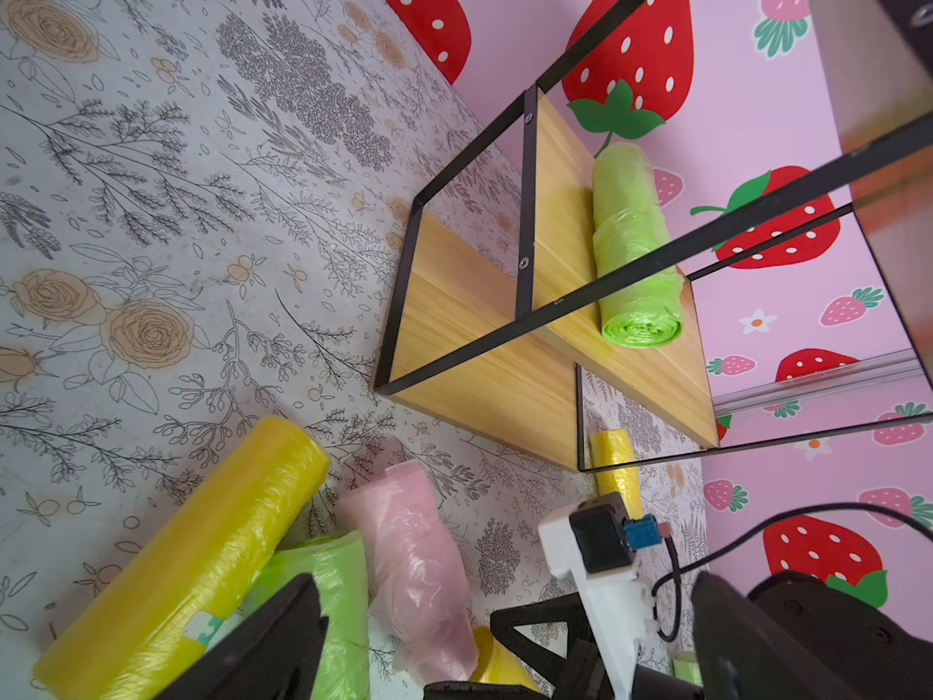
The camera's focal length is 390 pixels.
**In the camera image, if the gripper moves a little to the right, is it moving toward or away from the yellow plastic roll at pixel column 143, row 633? Format: JSON**
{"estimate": "away from"}

**If my eyes are on the yellow plastic roll at pixel column 143, row 633 and I'm where the camera is, should I glance right or left to spot the green roll at pixel column 642, row 313? Format: JSON**
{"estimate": "right"}

**Turning the photo upside down by flipping it top to bottom, on which side would the green roll at pixel column 642, row 313 appear, left or right? Format: JSON**
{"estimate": "right"}

